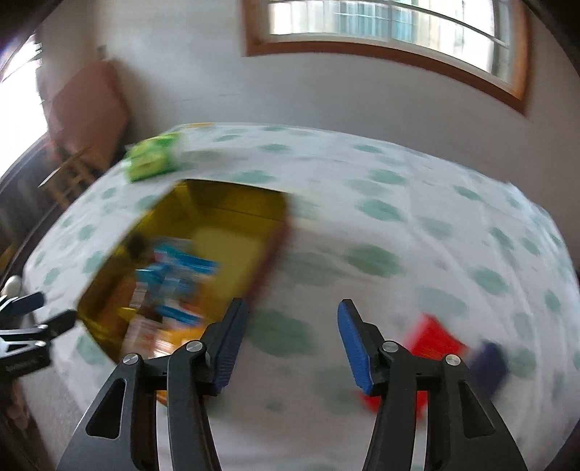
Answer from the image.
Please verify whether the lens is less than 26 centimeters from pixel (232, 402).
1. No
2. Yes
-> 2
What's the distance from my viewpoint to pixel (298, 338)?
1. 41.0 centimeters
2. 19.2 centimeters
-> 2
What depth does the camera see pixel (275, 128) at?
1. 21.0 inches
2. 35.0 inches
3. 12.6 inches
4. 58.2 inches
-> 1
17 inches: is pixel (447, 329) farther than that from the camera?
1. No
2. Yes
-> 1
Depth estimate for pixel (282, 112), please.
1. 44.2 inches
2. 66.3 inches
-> 1
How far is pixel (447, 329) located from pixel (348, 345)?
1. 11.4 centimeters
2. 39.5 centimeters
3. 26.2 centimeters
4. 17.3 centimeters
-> 4
